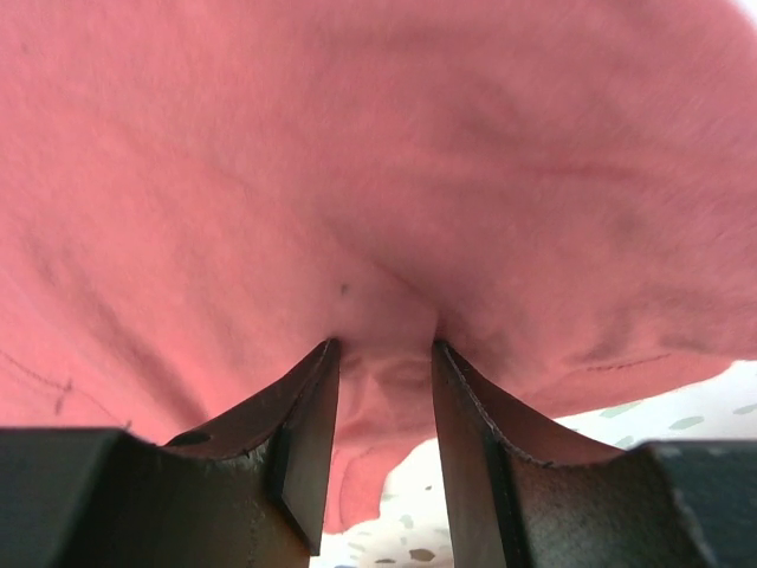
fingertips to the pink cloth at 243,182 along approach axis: 0.4 in
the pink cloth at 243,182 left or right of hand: left
